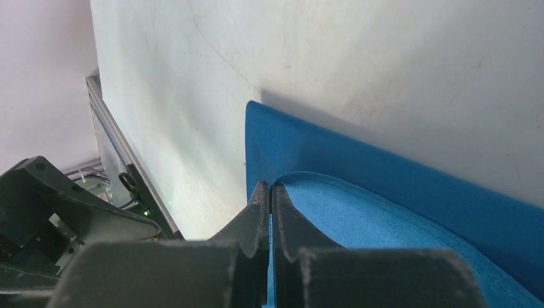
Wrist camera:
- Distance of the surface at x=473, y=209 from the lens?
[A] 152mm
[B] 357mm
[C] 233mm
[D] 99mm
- D
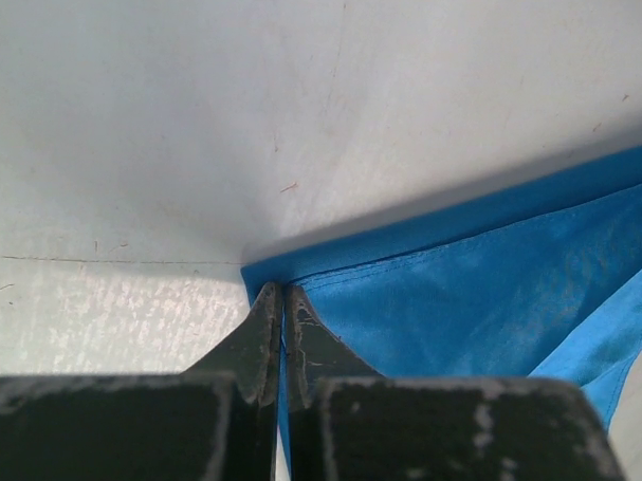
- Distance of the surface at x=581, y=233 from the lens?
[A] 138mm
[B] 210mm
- B
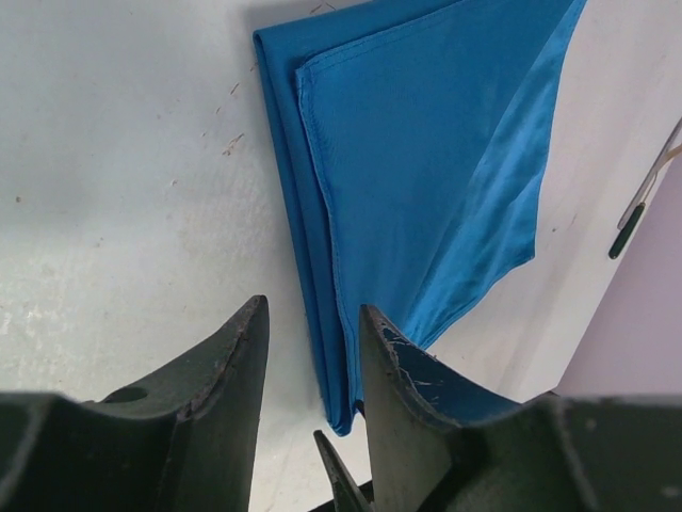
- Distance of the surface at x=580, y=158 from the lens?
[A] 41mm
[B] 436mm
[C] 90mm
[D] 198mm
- B
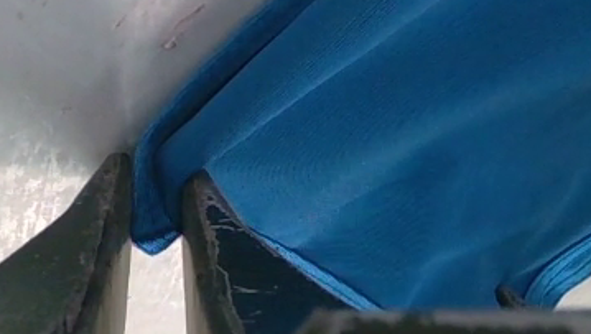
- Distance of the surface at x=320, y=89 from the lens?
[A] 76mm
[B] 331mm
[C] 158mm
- C
